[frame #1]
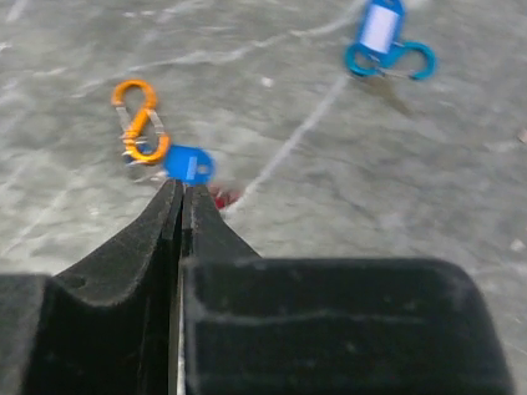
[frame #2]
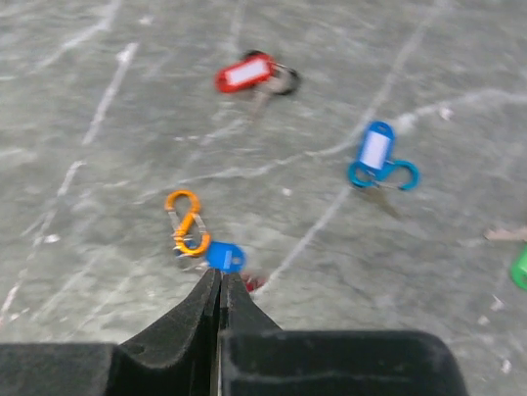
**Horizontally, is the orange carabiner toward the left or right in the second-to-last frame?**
left

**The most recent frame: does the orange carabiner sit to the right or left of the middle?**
left

